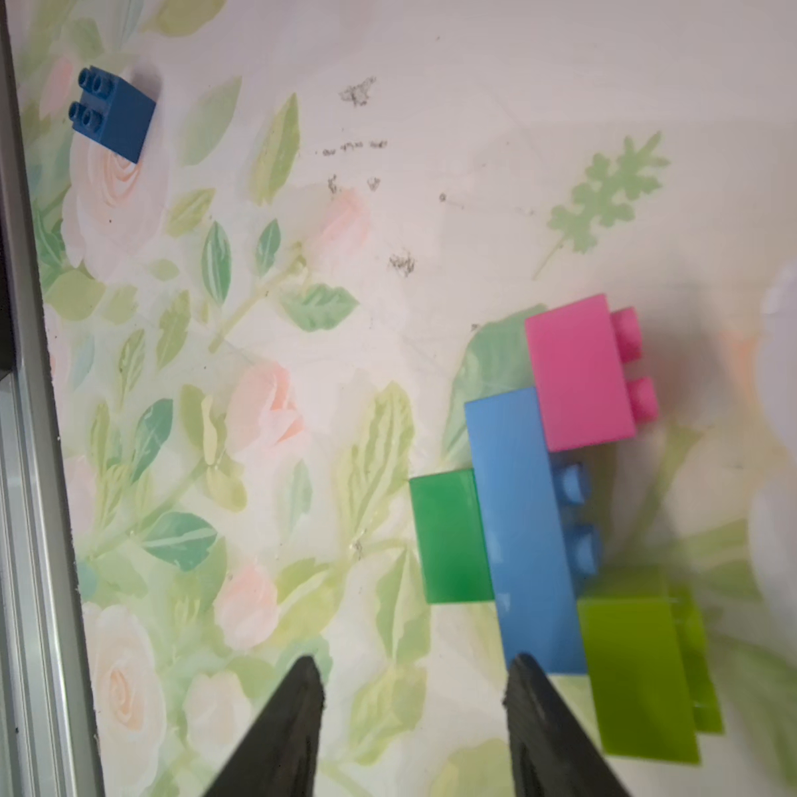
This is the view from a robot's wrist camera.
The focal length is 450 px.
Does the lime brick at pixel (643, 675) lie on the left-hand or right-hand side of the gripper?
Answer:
right
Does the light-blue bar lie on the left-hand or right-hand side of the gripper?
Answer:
right
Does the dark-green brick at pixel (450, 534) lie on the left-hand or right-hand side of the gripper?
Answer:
right
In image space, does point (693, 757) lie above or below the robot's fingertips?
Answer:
below
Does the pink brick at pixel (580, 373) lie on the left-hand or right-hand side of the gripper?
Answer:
right
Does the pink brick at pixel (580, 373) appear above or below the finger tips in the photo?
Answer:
above
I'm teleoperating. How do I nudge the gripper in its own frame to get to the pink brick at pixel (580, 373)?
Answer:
4.1 cm right, 4.7 cm up, 4.2 cm forward
